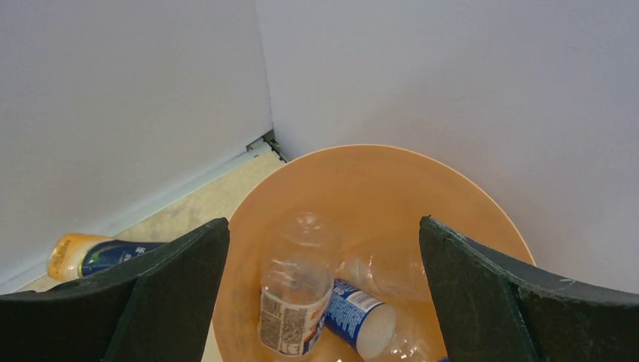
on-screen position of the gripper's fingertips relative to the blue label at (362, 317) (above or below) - above
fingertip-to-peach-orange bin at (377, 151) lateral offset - right 5.0 cm
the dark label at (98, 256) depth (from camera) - 42.7 cm
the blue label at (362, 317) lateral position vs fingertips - right 4.0 cm
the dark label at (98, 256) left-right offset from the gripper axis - left 29.8 cm
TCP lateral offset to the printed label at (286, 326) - left 3.4 cm
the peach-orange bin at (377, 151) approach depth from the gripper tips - 14.5 cm
